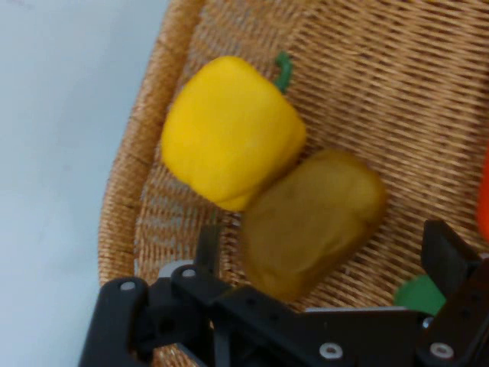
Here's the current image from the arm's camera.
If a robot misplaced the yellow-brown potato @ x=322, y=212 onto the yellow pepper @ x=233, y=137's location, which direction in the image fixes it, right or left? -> right
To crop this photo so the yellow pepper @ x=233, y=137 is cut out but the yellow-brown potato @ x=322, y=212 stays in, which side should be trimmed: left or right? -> left
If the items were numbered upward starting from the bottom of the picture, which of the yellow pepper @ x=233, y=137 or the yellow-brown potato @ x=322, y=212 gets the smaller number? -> the yellow-brown potato
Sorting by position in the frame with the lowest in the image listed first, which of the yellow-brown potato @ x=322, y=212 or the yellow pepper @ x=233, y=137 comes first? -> the yellow-brown potato
